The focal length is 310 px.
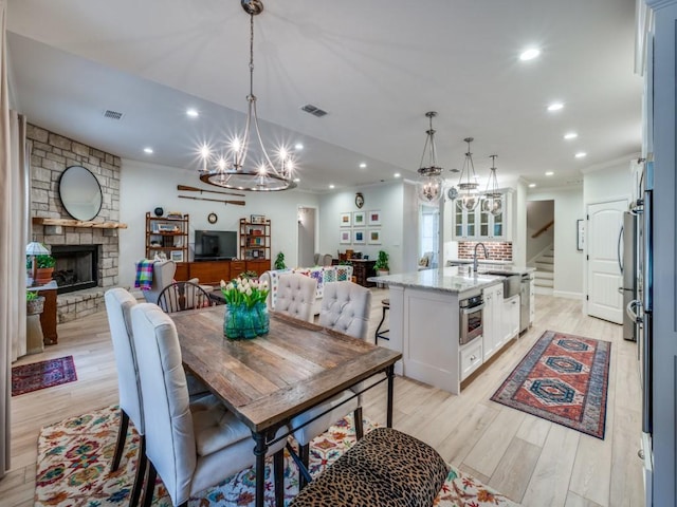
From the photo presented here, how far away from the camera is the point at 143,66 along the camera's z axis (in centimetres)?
242

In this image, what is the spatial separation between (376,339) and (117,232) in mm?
5660

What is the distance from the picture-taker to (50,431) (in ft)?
7.10

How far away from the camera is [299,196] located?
9.61 metres

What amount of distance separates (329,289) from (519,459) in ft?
5.34

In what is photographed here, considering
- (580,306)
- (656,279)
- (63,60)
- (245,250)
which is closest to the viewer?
(656,279)

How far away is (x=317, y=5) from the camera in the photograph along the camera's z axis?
5.90 feet

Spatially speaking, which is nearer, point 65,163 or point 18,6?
point 18,6

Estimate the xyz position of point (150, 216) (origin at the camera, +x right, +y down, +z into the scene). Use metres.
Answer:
(-4.06, -0.81, 6.68)

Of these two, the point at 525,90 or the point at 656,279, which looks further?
the point at 525,90

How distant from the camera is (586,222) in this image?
557 centimetres

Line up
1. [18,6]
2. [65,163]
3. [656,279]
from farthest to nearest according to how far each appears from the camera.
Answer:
1. [65,163]
2. [18,6]
3. [656,279]

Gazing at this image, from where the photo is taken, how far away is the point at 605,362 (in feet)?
11.2

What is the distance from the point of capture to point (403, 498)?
104 cm

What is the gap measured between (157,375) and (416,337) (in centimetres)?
234

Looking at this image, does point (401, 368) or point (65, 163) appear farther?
point (65, 163)

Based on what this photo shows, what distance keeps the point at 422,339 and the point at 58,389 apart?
3.33m

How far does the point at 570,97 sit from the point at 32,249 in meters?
6.22

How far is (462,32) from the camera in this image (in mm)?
2004

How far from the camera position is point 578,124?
359 centimetres

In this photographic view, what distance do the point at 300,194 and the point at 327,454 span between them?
8.36 metres

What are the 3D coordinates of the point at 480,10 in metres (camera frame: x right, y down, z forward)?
(0.83, -1.42, 1.80)

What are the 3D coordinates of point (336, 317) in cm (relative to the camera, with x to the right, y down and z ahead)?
(-1, 46, 221)
